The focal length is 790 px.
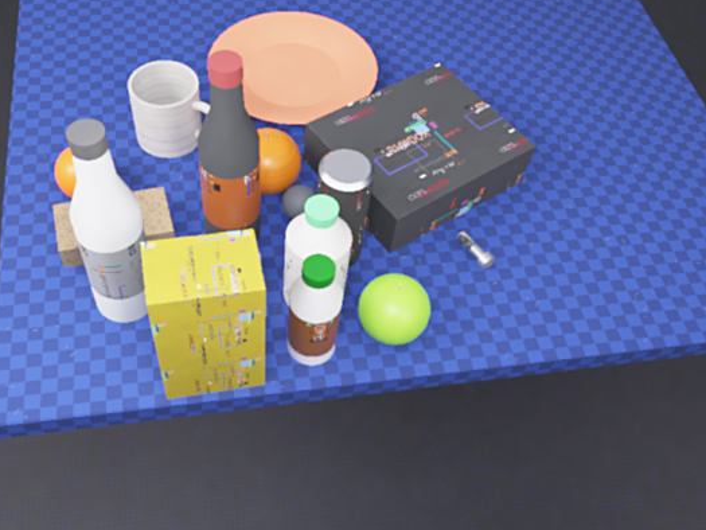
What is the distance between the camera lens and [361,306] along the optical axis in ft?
2.515

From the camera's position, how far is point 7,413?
0.707m

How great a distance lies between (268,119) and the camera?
941 millimetres

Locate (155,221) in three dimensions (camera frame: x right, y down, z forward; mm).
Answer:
(-207, -46, 818)

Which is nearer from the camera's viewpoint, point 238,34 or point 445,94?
point 445,94

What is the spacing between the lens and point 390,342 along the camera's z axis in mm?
763

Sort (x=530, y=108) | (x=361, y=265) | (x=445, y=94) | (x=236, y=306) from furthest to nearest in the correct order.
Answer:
(x=530, y=108), (x=445, y=94), (x=361, y=265), (x=236, y=306)

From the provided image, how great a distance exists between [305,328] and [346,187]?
13.7 cm

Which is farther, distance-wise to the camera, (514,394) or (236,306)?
(514,394)

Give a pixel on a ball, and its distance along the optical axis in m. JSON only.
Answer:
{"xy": [296, 199], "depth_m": 0.846}

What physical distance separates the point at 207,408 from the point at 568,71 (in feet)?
2.189

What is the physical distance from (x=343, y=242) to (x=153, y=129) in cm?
29.1

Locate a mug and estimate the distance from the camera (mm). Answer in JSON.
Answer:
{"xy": [166, 121], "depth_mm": 870}

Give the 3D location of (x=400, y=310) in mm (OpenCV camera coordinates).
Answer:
(44, 43, 745)

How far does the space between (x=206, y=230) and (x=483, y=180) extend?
0.308m

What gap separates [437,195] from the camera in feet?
2.748

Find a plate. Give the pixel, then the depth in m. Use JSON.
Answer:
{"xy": [299, 65], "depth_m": 1.026}

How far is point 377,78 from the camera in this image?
1.030 m

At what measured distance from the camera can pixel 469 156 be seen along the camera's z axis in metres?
0.877

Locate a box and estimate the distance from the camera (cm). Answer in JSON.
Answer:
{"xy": [422, 152], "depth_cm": 87.4}

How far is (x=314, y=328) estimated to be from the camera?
0.715 m
